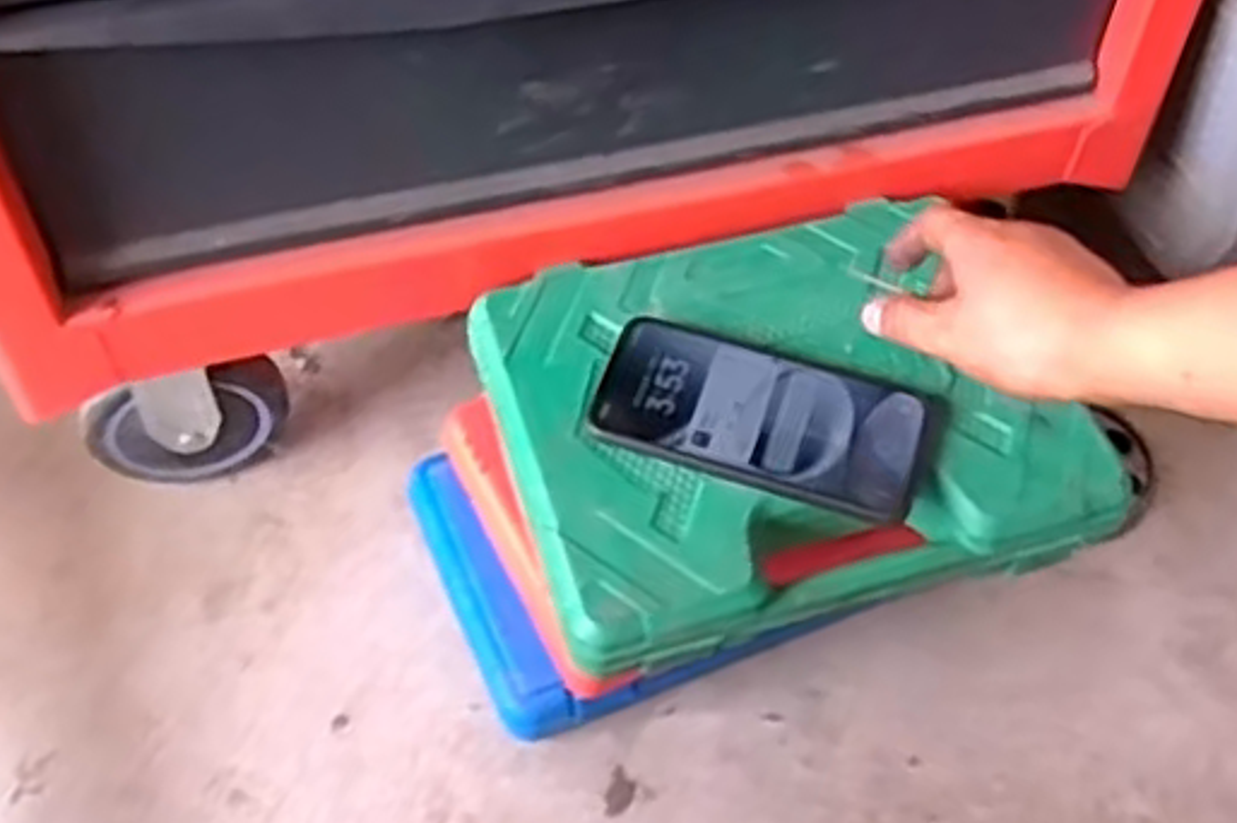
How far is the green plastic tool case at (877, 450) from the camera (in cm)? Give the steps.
Edges: (554, 616), (1142, 462)
Real size: about 31.9 cm
Size in pixels = sqrt((1142 - 554)^2 + (616 - 462)^2) = 608 px
Focal length: about 1340 px
Depth = focal length * real size / size in pixels = 1340 * 31.9 / 608 = 70.3 cm
